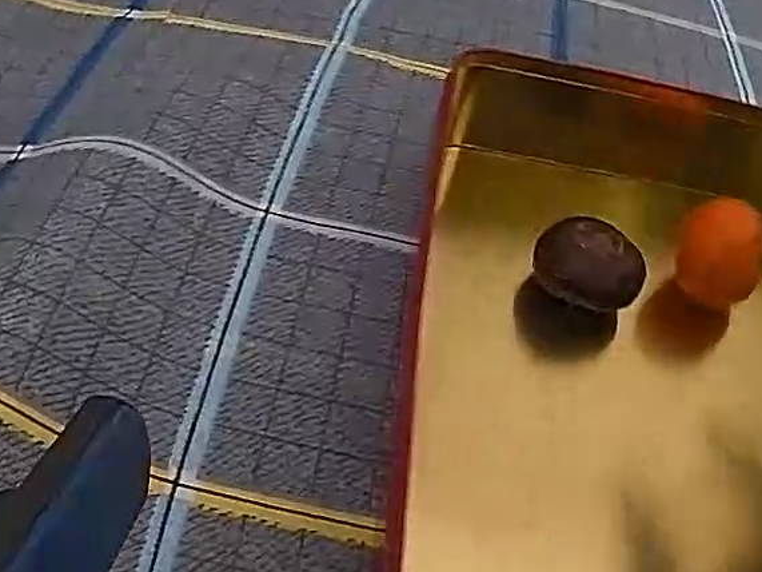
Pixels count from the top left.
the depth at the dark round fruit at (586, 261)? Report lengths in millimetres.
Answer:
Approximately 270 mm.
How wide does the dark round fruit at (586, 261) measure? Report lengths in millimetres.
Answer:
Approximately 39 mm.
